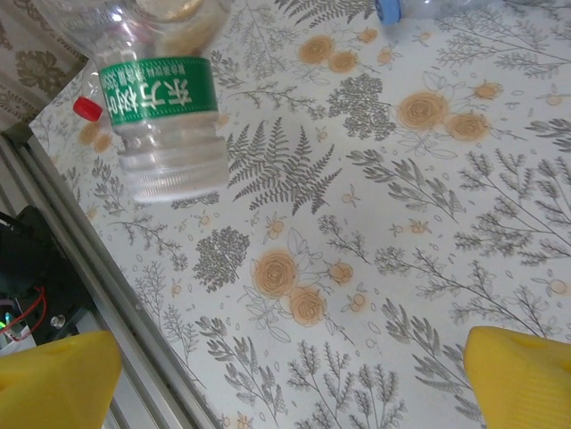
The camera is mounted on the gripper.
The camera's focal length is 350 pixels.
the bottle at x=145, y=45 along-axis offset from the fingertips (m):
0.06
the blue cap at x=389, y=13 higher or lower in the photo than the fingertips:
higher
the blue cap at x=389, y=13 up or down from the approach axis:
up
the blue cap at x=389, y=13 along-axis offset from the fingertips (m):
0.30
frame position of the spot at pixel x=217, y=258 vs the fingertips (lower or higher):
higher
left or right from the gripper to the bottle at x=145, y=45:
left
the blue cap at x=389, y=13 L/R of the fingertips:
right
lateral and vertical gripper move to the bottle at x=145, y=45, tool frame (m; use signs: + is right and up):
-0.05, 0.07
